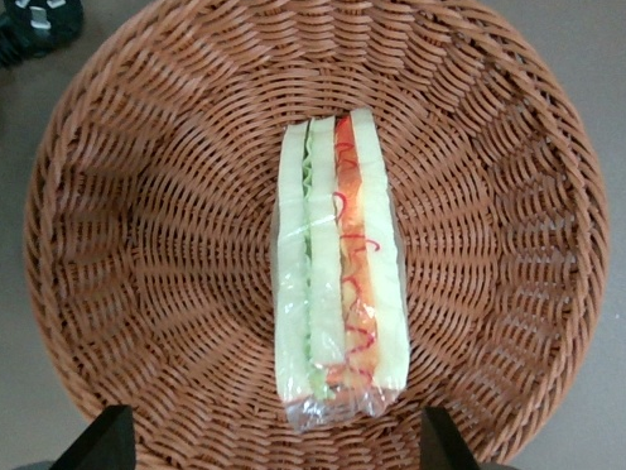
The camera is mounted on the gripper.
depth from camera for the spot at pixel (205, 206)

about 28.3 cm

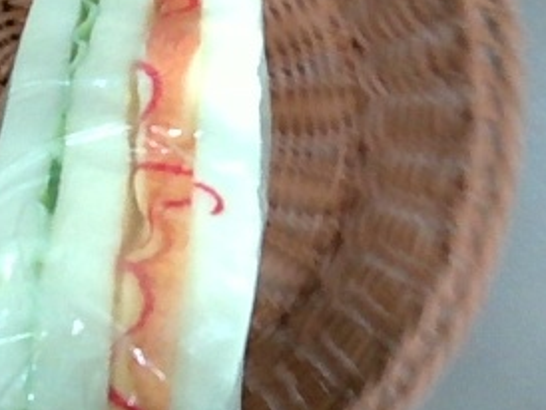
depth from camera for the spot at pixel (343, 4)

about 26.0 cm

